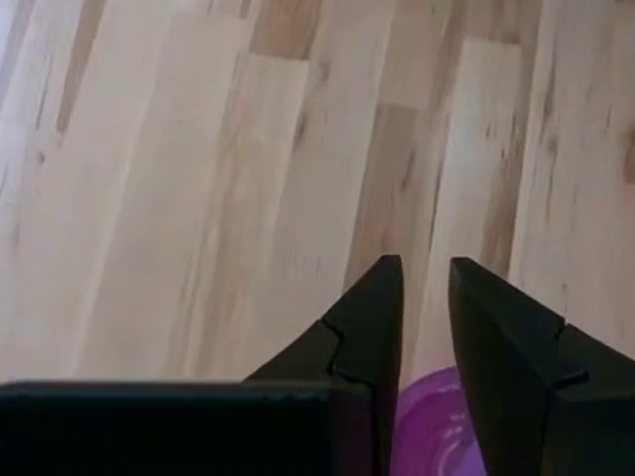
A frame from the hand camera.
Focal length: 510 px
Input: How far must the fingertips go to be at the purple bowl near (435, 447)? In millimeters, please. No need to be exact.
Output: 184
